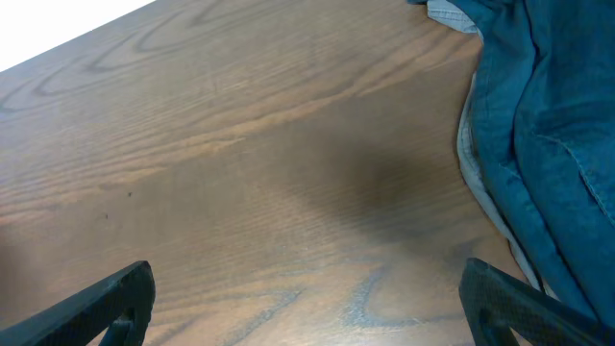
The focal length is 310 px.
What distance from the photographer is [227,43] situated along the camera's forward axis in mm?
439

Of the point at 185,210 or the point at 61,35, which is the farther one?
the point at 61,35

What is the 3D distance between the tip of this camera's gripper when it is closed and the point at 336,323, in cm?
19.7

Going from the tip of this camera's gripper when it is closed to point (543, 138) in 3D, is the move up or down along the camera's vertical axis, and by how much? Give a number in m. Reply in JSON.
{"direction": "up", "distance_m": 0.061}

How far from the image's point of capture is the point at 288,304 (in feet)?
0.93

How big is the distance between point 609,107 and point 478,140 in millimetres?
102

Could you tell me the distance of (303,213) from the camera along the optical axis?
12.29 inches

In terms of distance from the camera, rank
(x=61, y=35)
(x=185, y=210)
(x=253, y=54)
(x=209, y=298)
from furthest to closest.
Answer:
1. (x=61, y=35)
2. (x=253, y=54)
3. (x=185, y=210)
4. (x=209, y=298)

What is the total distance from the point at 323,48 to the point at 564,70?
0.803 feet

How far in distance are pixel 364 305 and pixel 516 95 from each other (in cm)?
21.5

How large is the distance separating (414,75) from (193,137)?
10.65 inches

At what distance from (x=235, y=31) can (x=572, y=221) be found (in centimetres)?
43.4

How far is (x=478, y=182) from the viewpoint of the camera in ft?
0.87

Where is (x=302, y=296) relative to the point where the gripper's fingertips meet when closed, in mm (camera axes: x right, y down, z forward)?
(-2, 78, 187)

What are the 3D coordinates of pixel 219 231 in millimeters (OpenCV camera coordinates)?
(-90, 63, 329)

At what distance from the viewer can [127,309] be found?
82mm

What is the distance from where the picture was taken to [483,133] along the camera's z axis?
0.26m

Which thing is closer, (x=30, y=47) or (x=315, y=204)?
(x=315, y=204)

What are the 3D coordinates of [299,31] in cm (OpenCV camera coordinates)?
(-0.7, -18.5, 41.0)

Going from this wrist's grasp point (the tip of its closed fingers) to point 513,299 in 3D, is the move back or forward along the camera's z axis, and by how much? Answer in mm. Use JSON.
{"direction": "back", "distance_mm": 23}

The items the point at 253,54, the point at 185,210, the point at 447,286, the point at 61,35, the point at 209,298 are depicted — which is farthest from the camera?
the point at 61,35

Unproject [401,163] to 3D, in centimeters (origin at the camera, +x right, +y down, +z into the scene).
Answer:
(9.4, -0.8, 30.5)

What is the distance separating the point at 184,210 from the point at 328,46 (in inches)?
10.28

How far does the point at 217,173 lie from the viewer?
0.36 metres

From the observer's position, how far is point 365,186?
305 mm

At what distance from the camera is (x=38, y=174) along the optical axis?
44.0 centimetres

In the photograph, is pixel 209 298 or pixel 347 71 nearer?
pixel 209 298
